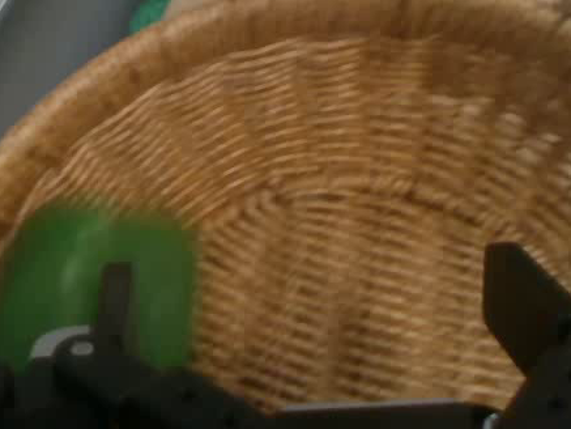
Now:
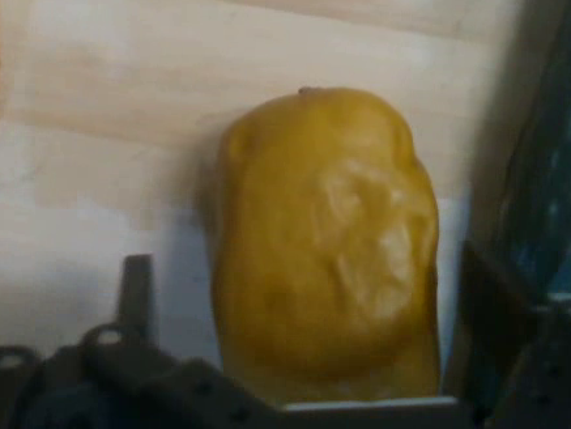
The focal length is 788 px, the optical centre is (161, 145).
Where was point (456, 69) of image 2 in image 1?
out of view
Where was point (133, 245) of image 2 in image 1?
out of view
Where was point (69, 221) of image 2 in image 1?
out of view
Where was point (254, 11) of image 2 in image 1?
out of view
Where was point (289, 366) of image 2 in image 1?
out of view
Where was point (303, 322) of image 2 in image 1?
out of view
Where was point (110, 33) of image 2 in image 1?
out of view
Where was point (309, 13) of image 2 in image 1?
out of view
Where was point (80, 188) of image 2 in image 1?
out of view
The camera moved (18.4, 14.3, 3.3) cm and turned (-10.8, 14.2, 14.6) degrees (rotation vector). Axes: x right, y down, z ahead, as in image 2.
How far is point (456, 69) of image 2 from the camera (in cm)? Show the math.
Match in image 1: out of view, so can't triangulate
Depth by eye ≈ 23.9 cm
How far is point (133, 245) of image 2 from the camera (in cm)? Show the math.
Match in image 1: out of view, so can't triangulate
Depth by eye ≈ 23.4 cm
